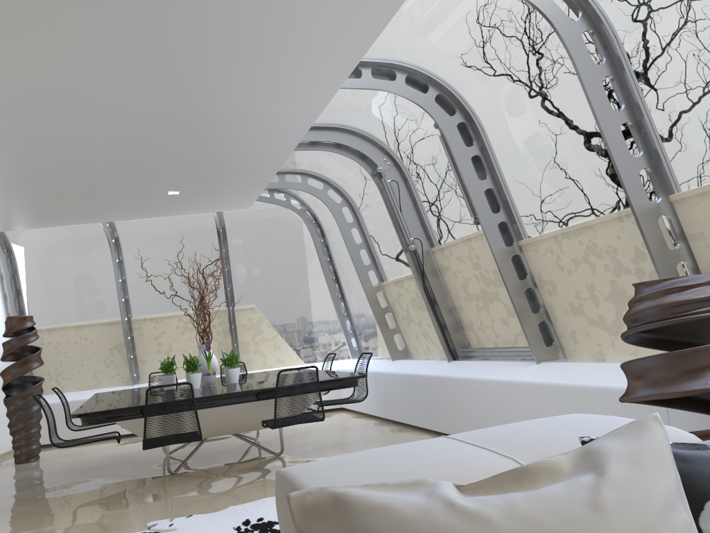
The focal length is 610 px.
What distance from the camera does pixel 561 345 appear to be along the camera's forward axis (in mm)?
5064

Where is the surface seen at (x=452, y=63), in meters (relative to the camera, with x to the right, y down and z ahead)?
(0.75, -1.57, 4.77)

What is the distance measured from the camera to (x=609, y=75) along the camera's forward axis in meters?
3.66

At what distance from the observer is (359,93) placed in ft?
18.0

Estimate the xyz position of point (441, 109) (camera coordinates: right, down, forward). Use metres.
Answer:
(0.71, -1.29, 5.04)

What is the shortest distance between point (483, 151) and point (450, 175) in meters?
0.66

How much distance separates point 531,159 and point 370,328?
487 centimetres

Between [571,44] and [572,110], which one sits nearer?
[571,44]

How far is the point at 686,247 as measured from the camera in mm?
3677

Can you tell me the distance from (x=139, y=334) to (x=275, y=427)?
509cm

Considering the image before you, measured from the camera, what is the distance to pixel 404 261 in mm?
7273

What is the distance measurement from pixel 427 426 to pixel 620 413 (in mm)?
2875

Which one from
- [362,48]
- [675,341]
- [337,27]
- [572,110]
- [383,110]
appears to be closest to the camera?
[675,341]

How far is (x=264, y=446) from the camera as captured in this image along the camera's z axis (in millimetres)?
6838

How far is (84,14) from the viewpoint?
314 centimetres

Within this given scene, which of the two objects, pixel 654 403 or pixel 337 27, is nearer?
pixel 654 403

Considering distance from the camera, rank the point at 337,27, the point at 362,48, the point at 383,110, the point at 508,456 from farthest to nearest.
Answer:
the point at 383,110 → the point at 362,48 → the point at 337,27 → the point at 508,456

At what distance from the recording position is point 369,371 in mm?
7999

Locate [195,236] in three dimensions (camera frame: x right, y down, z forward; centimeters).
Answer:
(-240, -45, 922)

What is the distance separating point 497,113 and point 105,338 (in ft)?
22.9

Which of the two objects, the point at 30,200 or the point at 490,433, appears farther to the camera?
the point at 30,200

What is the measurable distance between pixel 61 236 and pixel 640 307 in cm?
832

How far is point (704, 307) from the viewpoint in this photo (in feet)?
8.46
